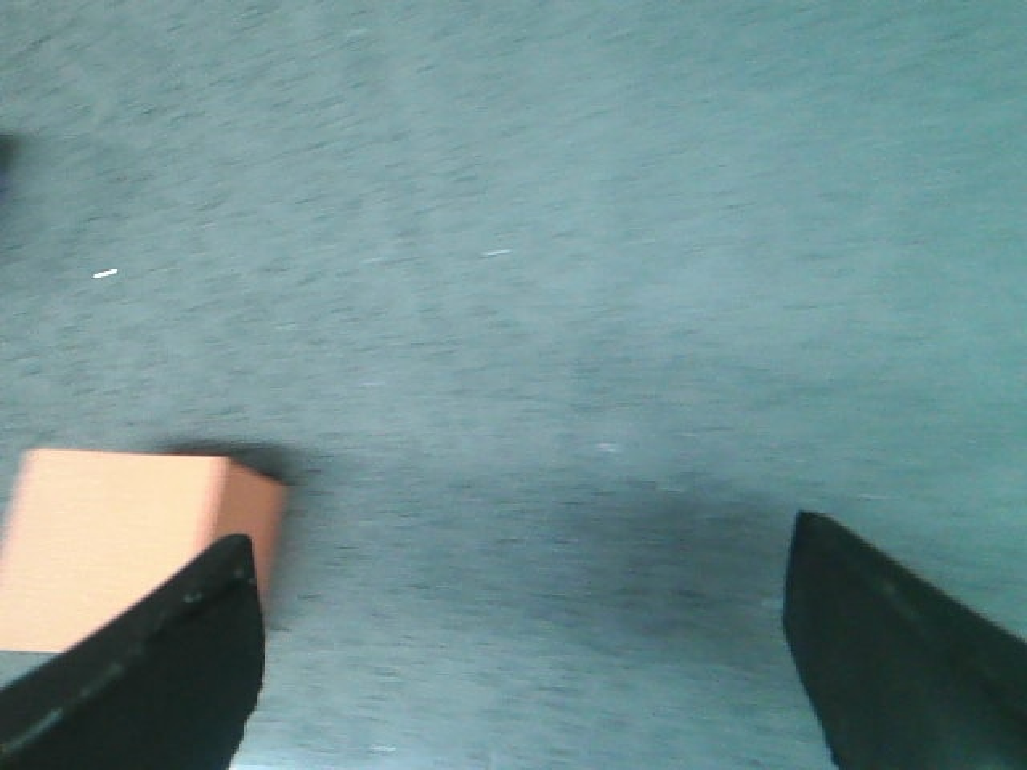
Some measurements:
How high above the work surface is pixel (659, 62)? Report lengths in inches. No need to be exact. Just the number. 0
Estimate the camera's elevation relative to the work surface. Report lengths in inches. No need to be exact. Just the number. 12
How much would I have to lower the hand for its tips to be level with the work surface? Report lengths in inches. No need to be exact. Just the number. 7
